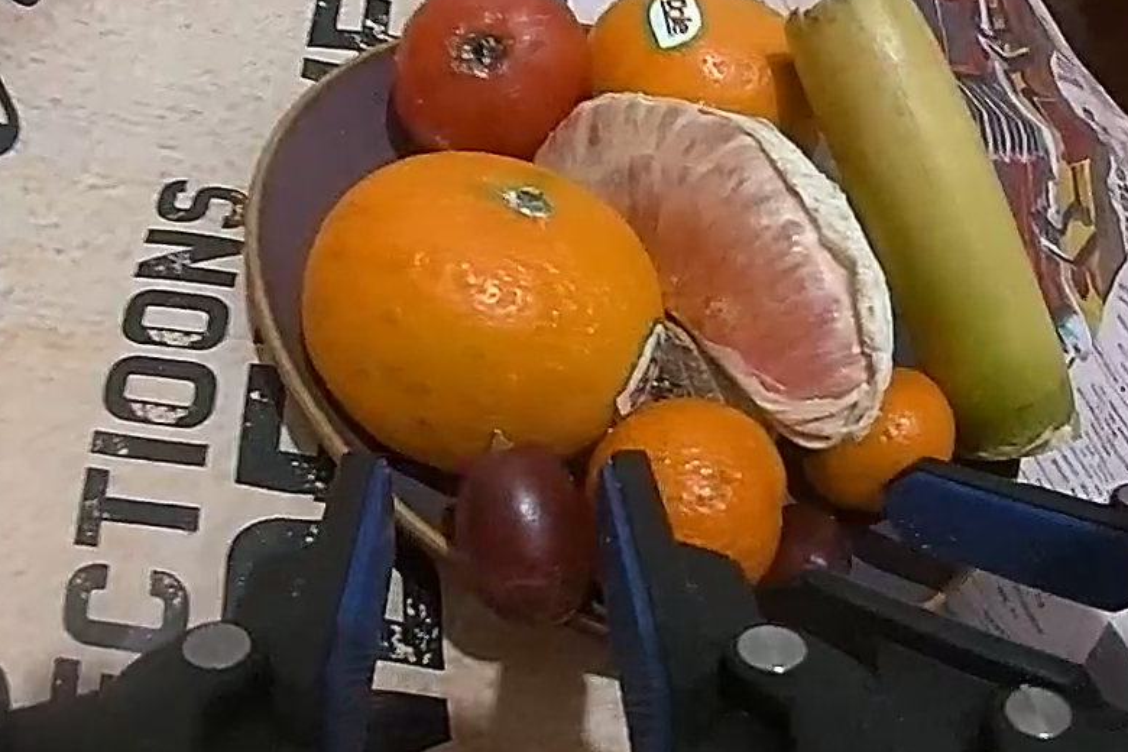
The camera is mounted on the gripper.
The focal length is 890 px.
the large orange at x=479, y=297 grip opening (inches): 2.2
depth at the large orange at x=479, y=297 (inches): 5.4
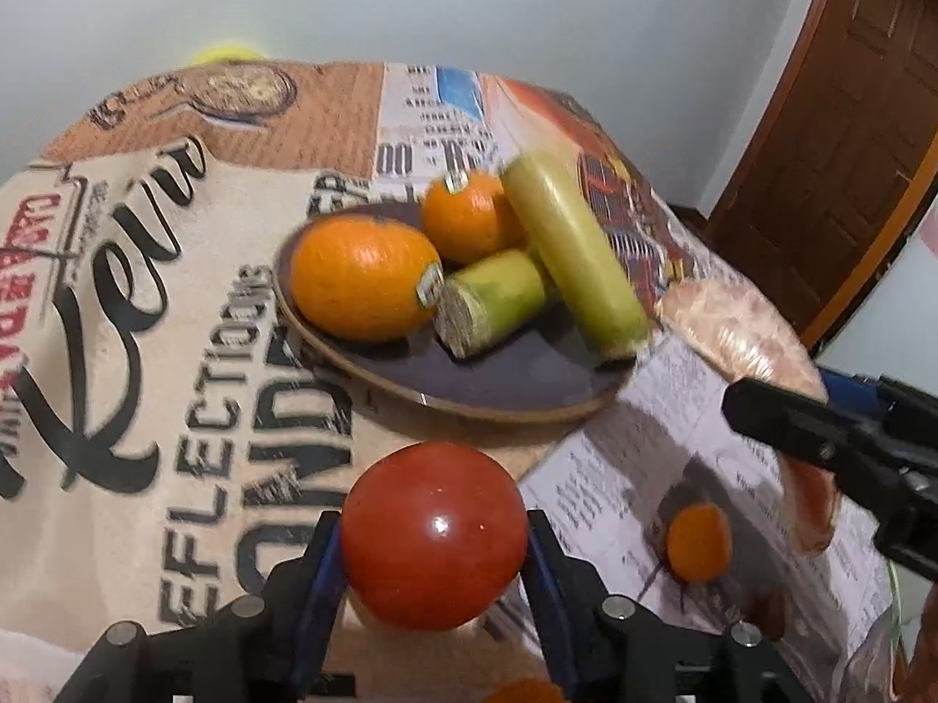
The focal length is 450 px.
depth at the large orange at x=364, y=277 (inches): 6.2
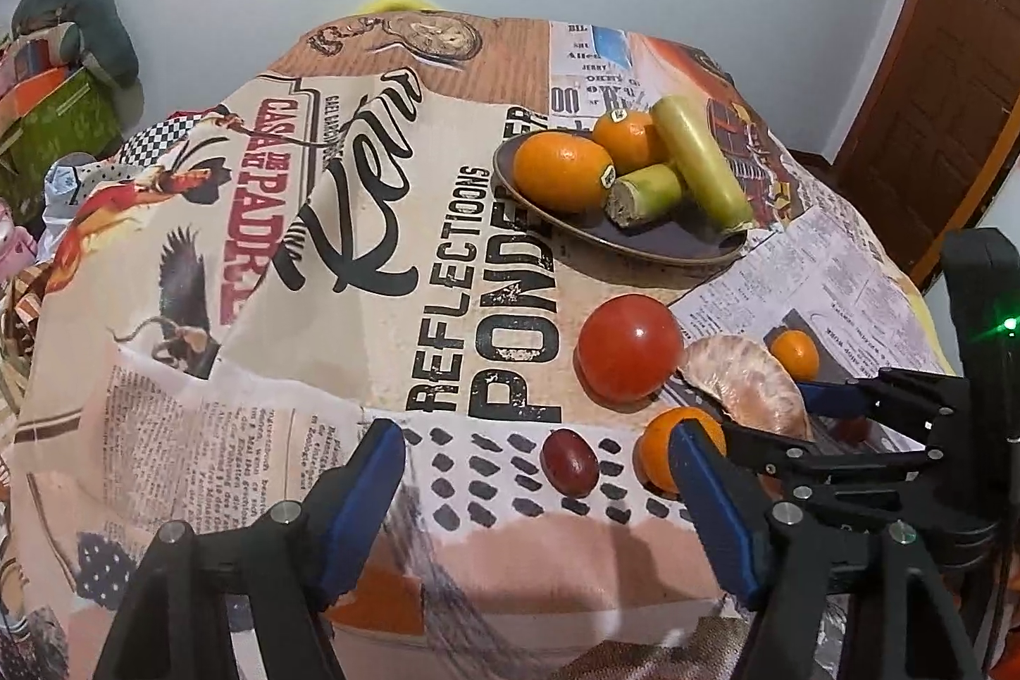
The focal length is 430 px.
depth at the plate at x=680, y=240 (inches): 11.5
